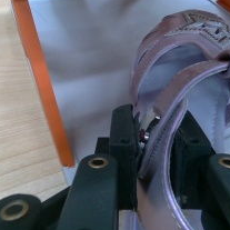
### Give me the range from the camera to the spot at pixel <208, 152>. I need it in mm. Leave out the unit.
76

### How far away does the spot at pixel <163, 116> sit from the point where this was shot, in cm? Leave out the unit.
8.2

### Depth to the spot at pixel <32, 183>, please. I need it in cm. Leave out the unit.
14.9

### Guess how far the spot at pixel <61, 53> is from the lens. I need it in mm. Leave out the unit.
216

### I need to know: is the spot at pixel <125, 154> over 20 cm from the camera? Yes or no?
No.

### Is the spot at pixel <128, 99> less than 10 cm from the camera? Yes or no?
No.

